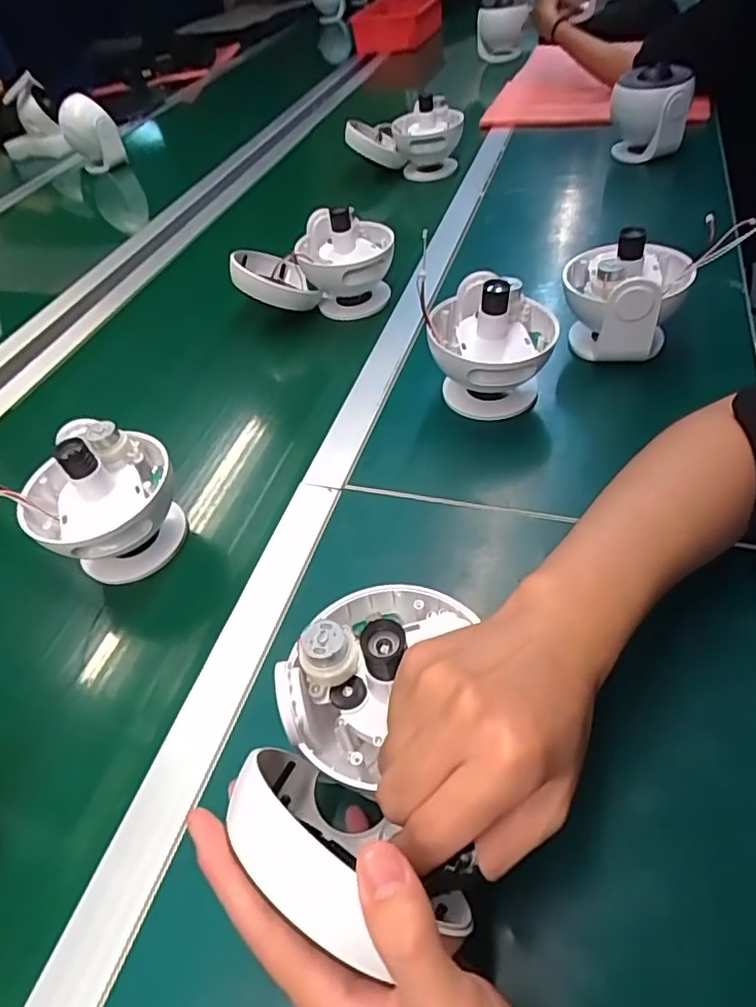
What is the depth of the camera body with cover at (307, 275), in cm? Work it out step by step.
Opposite edges: (228, 263), (392, 263)
Real size ≈ 20.1 cm
Size in pixels = 392 − 228 = 164 px
Focal length ≈ 580 px
Distance = focal length × real size ÷ size in pixels = 580 × 20.1 ÷ 164 = 71.1 cm
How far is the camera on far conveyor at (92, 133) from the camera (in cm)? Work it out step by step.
Opposite edges: (66, 97), (115, 167)
Real size ≈ 17.7 cm
Size in pixels = √((115 − 66)² + (167 − 97)²) = 85 px
Distance = focal length × real size ÷ size in pixels = 580 × 17.7 ÷ 85 = 120.8 cm
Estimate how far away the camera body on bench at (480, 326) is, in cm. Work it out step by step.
Opposite edges: (423, 231), (522, 413)
Real size ≈ 19.6 cm
Size in pixels = √((522 − 423)² + (413 − 231)²) = 207 px
Distance = focal length × real size ÷ size in pixels = 580 × 19.6 ÷ 207 = 54.9 cm
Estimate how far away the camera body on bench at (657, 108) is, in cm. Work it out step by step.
Opposite edges: (645, 65), (645, 163)
Real size ≈ 15.6 cm
Size in pixels = 163 − 65 = 98 px
Distance = focal length × real size ÷ size in pixels = 580 × 15.6 ÷ 98 = 92.3 cm
